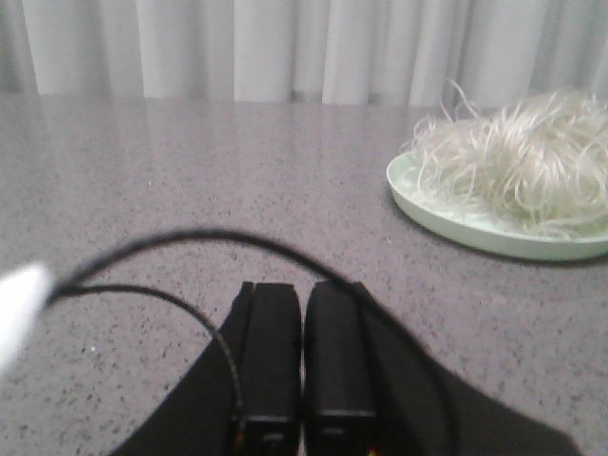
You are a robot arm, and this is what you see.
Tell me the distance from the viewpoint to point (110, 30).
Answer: Approx. 682 millimetres
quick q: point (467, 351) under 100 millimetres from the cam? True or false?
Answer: False
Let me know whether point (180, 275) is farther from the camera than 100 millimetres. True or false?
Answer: True
